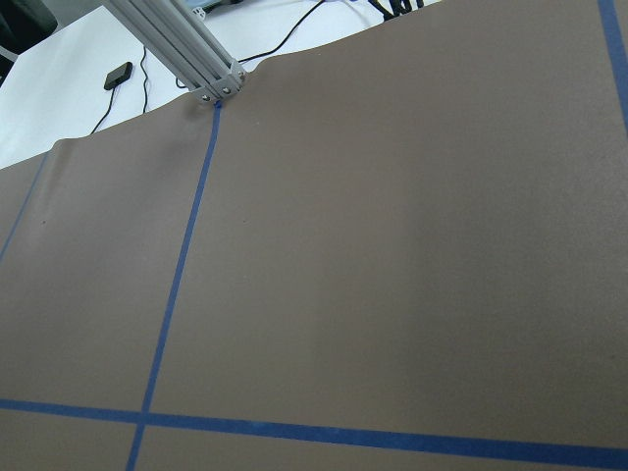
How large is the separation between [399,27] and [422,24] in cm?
2.4

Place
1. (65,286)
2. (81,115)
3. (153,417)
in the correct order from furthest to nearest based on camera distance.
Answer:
(81,115) → (65,286) → (153,417)

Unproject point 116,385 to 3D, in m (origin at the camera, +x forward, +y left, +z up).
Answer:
(0.438, 0.192, -0.147)

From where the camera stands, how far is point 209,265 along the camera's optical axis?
1.462 feet

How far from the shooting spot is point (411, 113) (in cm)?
40.2

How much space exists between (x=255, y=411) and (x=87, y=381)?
217 mm

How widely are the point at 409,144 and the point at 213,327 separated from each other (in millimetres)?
236

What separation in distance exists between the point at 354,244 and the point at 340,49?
24.2cm

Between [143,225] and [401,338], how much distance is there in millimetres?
348

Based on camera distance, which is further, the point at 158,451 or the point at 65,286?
the point at 65,286

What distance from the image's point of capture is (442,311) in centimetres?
31.1

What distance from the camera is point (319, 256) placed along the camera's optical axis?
383 mm

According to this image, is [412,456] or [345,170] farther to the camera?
[345,170]

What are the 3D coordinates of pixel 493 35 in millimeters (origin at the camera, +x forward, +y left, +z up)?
(394, -156, 173)

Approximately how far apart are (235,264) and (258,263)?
27 mm

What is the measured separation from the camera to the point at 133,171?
23.44 inches

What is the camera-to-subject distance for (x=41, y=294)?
576 millimetres

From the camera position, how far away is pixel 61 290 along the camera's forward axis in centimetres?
55.8

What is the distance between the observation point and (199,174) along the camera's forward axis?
1.705 feet

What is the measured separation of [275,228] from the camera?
42.4cm

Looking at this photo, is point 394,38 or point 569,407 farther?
point 394,38

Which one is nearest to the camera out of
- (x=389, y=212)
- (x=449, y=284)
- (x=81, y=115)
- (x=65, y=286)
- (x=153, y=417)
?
(x=449, y=284)

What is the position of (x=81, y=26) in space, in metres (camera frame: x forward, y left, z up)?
(1.305, 0.672, 0.602)
